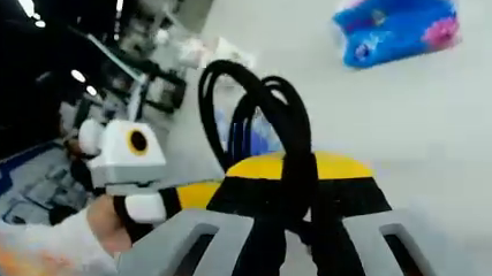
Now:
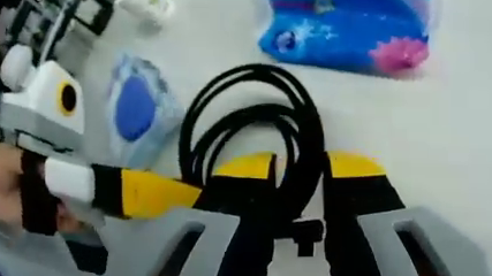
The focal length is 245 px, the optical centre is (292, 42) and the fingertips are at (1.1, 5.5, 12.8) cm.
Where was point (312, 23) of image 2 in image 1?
[377, 33]
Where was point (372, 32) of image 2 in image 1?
[418, 23]
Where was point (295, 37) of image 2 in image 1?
[368, 46]
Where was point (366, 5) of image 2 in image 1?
[408, 6]
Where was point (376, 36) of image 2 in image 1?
[421, 25]
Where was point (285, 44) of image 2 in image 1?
[362, 54]
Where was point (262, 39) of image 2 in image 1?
[345, 57]
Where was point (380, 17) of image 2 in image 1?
[420, 12]
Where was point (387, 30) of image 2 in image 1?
[427, 18]
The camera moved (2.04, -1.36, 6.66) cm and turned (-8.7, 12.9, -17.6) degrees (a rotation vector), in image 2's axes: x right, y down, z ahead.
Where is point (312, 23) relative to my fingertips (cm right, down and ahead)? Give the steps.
Same point in image 1: (377, 33)
Lens distortion: too large to triangulate
Depth ≈ 18.6 cm
Right of the camera = (x - centre x) * depth / focal length = (312 - 292) * 18.6 / 245 = 1.5 cm
Down from the camera = (y - centre y) * depth / focal length = (23 - 42) * 18.6 / 245 = -1.4 cm
Offset = (right, down, depth) - fingertips = (1.5, -1.4, 18.6) - (1.1, 5.5, 12.8) = (0.4, -6.9, 5.8) cm
Would closing now pinch that exact spot? no
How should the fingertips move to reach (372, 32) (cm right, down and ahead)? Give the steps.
Same point in image 1: (418, 23)
Lens distortion: too large to triangulate
Depth ≈ 15.5 cm
Right of the camera ≈ 5.3 cm
Down from the camera ≈ -0.6 cm
Offset = (right, down, depth) - fingertips = (5.3, -0.6, 15.5) - (1.1, 5.5, 12.8) = (4.2, -6.1, 2.7) cm
Would closing now pinch that exact spot? no
